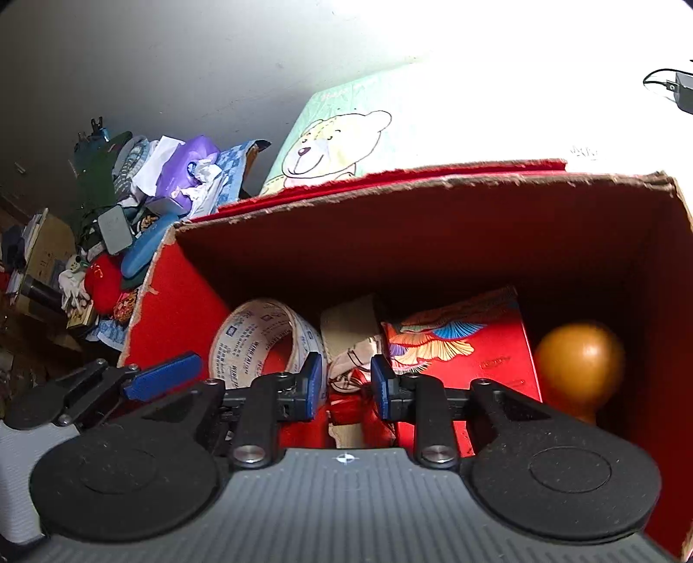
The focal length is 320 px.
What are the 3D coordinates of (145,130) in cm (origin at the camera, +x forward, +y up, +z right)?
(65.3, 39.1, -52.6)

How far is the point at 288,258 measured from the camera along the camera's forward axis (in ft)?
0.688

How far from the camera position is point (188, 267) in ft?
0.735

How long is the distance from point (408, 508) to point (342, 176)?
353 millimetres

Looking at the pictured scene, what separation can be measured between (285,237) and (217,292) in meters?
0.101

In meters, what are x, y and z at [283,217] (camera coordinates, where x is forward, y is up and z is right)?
(0.166, 0.033, -0.034)

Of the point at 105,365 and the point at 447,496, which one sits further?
the point at 105,365

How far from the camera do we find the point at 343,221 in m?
0.160

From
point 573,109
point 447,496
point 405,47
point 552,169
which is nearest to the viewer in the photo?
point 447,496

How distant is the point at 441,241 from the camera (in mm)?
157

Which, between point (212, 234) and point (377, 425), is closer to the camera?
point (377, 425)

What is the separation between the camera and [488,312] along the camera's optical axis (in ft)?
0.572

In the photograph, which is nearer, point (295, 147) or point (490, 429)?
point (490, 429)

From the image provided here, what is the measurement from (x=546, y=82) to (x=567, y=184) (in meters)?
0.331

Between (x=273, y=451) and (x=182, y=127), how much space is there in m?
0.804

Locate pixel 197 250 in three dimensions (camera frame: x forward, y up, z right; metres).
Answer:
(0.224, 0.023, -0.113)

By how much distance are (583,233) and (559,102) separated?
0.273 meters

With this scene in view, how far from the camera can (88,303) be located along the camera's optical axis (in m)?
0.576

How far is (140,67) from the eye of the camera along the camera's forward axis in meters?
0.472

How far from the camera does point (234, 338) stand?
9.86 inches

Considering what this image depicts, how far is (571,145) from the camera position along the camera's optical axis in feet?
0.800

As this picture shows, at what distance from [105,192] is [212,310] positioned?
0.481 metres

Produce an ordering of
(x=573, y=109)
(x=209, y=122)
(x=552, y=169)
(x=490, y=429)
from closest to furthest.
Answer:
(x=490, y=429) → (x=552, y=169) → (x=573, y=109) → (x=209, y=122)
